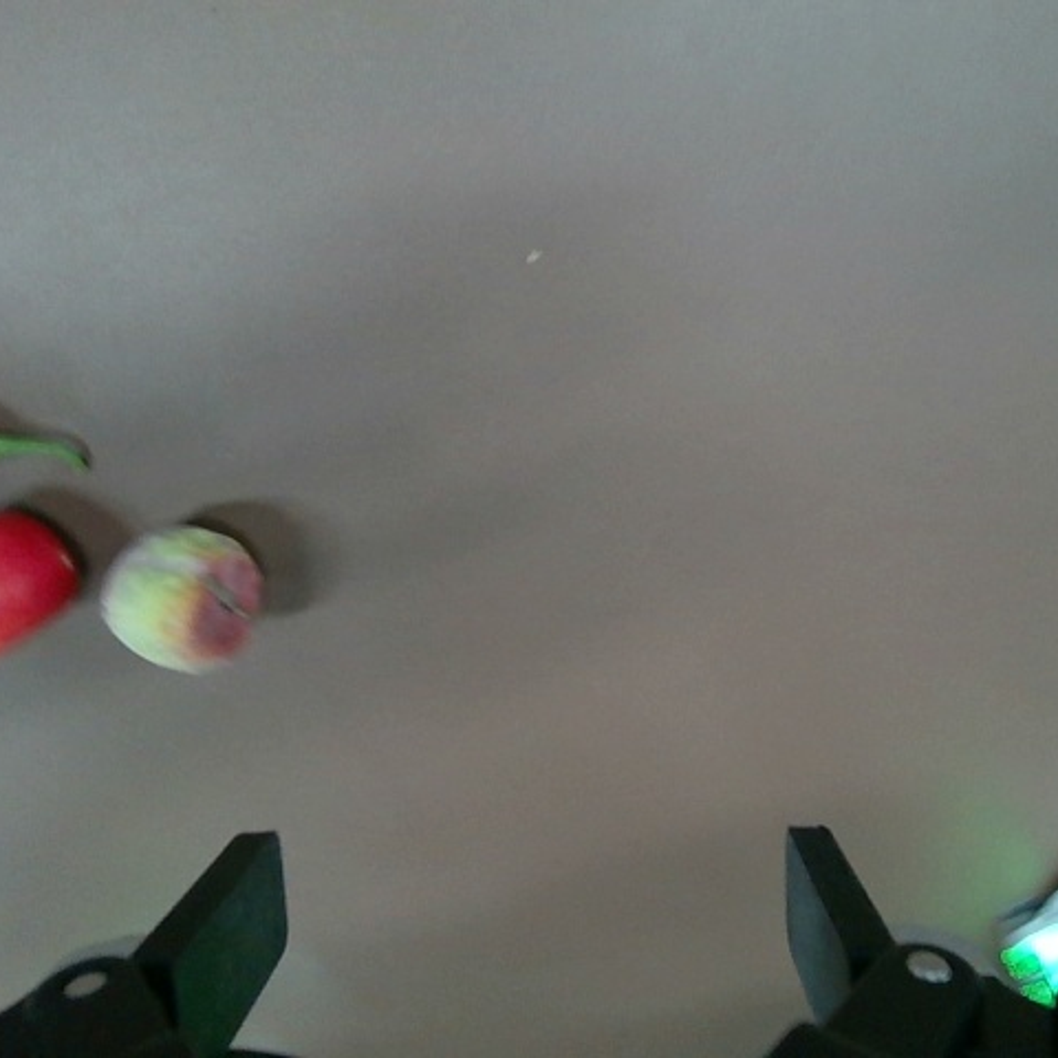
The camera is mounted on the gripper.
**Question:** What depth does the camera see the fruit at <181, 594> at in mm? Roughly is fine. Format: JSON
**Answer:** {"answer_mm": 438}

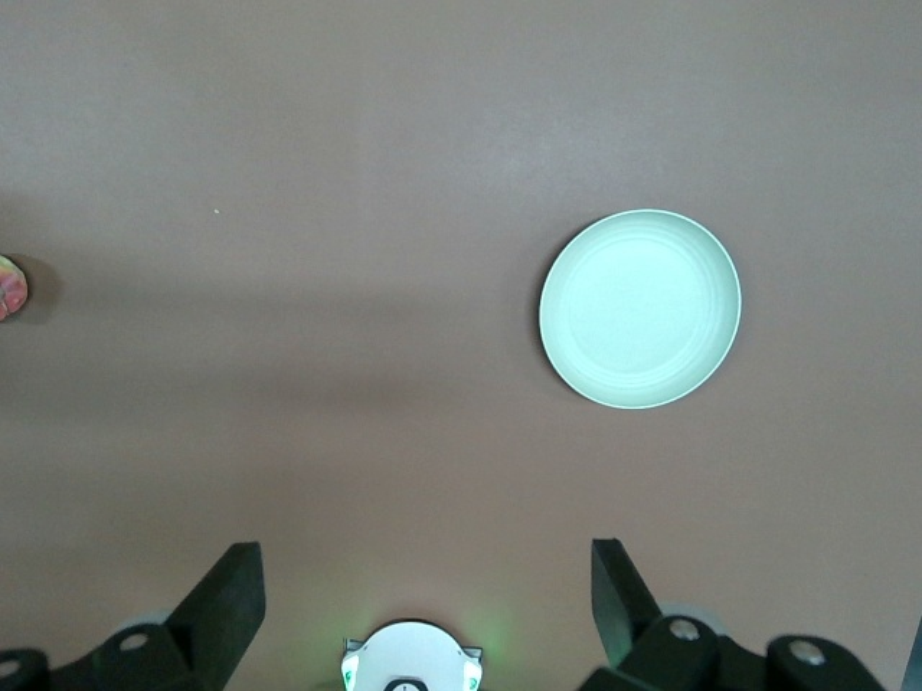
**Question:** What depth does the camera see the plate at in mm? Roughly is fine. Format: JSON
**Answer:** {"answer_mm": 629}

